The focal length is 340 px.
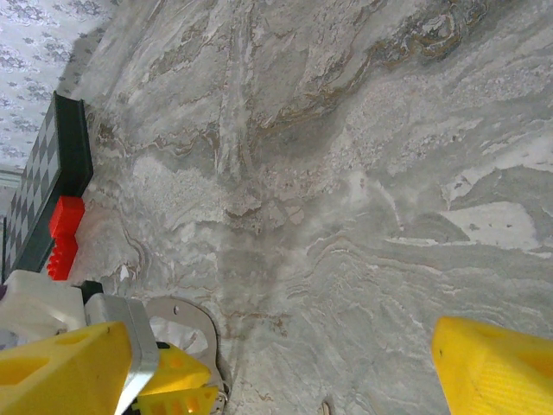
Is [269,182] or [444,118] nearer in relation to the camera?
[444,118]

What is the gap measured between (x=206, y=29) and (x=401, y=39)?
0.21m

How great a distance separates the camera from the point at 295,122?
228mm

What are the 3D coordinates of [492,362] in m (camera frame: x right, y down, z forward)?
(0.045, 0.032, 0.070)

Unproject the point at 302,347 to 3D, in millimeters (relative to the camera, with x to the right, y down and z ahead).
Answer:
(15, 84, 201)

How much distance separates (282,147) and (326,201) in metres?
0.06

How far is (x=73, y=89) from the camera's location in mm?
678

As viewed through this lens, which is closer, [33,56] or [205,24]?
[205,24]

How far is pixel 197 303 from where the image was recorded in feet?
0.91

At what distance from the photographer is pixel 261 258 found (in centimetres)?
23.5

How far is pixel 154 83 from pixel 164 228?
18.0cm

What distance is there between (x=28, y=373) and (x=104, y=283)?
381 mm

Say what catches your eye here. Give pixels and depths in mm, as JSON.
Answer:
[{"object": "plate", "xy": [186, 322], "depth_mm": 285}]

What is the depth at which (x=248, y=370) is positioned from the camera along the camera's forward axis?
22.9 centimetres

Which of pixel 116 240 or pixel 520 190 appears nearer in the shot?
pixel 520 190

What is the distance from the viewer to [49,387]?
0.209 ft

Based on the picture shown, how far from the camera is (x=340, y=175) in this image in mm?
199

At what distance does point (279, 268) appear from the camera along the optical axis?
22.2 centimetres
